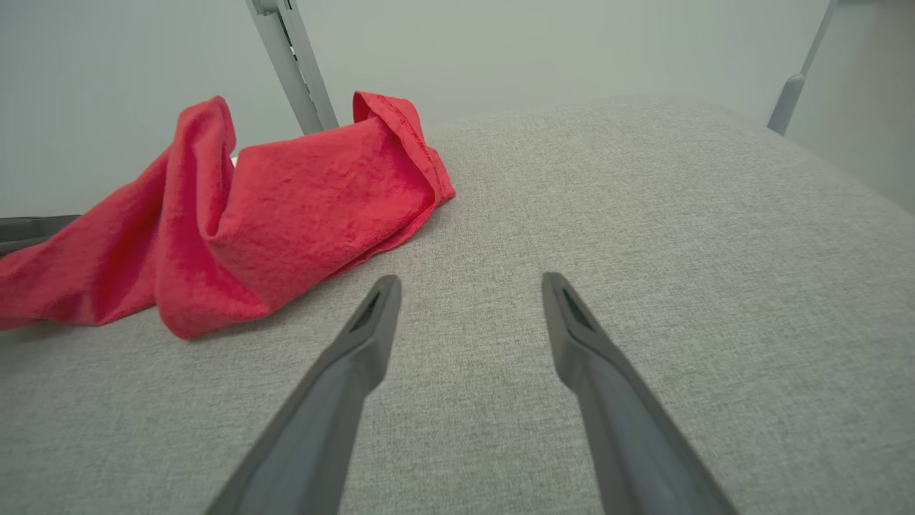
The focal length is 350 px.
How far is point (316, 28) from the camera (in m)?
0.581
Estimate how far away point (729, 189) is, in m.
0.244
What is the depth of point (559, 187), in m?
0.263
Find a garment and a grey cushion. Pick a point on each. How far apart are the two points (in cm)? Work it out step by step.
Garment: at (217, 237), depth: about 16.3 cm
Grey cushion: at (732, 254), depth: about 19.9 cm
Gap in the image plane: about 27.0 cm
Depth gap = 19.9 - 16.3 = 3.6 cm
Distance = sqrt(gap in the image plane^2 + depth gap^2) = sqrt(27.0^2 + 3.6^2) = 27.2 cm
